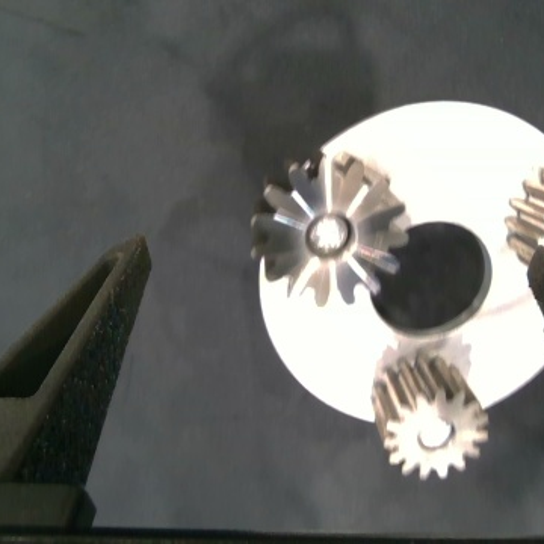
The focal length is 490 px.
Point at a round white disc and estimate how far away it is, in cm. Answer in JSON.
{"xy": [455, 150], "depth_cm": 17.9}
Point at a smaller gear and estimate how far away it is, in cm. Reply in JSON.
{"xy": [431, 417], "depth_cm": 18.8}
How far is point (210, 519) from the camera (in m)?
0.242
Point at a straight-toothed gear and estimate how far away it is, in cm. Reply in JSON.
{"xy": [324, 239], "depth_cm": 15.6}
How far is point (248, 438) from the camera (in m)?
0.226
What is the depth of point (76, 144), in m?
0.177
